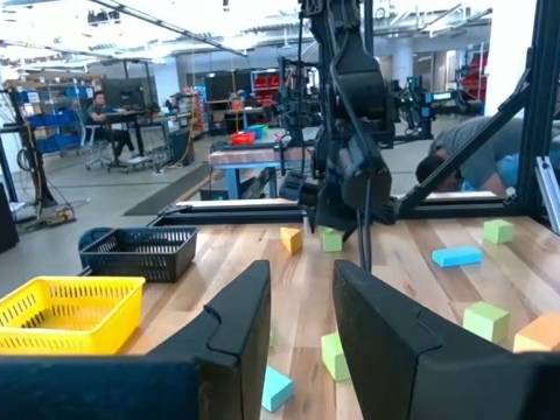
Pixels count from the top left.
Prompt: Can you tell how far point (81,142) is from the camera?
(A) 5.16 metres
(B) 9.32 metres
(C) 2.86 metres
Response: (A)

Prompt: i need the depth for point (43,214)
(A) 1.56 metres
(B) 2.50 metres
(C) 4.00 metres
Response: (C)

Prompt: Need to know the nearer one: point (211,128) or point (81,224).
(A) point (211,128)
(B) point (81,224)
Response: (B)

Prompt: I'd like the distance from the camera to point (268,201).
(A) 0.88 metres
(B) 1.78 metres
Response: (A)

Prompt: Estimate, in the real 3D scene, the distance from point (81,142) to point (211,128).
(A) 3.71 metres
(B) 0.46 metres
(C) 1.85 metres
(D) 0.92 metres
Response: (C)

Prompt: Measure point (268,201) to point (43,214), straight line.
(A) 4.02 metres
(B) 1.86 metres
Response: (A)

